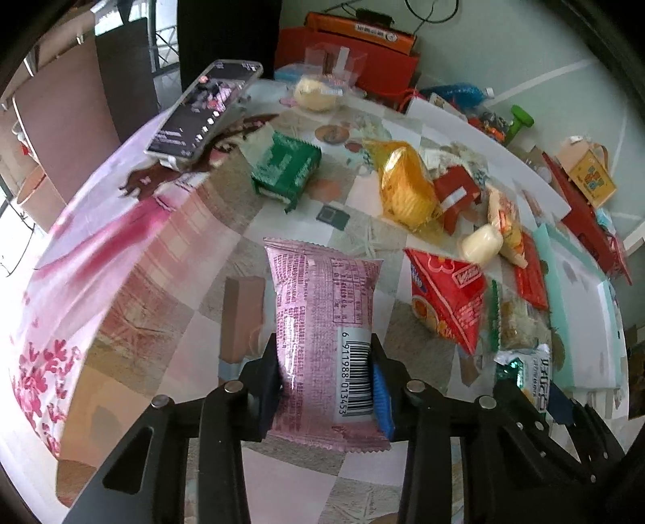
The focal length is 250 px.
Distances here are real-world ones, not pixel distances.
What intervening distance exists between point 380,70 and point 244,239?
47.4 centimetres

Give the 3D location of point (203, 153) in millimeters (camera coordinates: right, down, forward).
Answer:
(-123, -130, 215)

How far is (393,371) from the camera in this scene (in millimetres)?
88

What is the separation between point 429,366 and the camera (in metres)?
0.160

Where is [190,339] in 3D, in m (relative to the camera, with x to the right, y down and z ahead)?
(-0.082, 0.039, 0.138)

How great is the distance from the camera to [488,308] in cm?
19.2

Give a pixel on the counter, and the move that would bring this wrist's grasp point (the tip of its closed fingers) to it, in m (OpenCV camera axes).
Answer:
(194, 250), offset (-0.087, -0.053, 0.023)

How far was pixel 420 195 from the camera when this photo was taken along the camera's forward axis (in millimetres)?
182

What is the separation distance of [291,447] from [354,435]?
0.198ft

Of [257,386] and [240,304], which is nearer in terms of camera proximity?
[257,386]

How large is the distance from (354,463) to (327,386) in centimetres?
8.3

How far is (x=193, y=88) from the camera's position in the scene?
204 mm

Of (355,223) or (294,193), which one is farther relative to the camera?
(355,223)

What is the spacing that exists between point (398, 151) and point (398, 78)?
1.173ft

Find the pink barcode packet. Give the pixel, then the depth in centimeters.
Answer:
[323, 323], 10.2 centimeters

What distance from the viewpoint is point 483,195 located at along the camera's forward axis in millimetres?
273

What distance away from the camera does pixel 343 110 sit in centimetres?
29.4

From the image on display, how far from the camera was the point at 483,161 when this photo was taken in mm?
308

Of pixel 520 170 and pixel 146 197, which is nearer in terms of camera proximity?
pixel 146 197
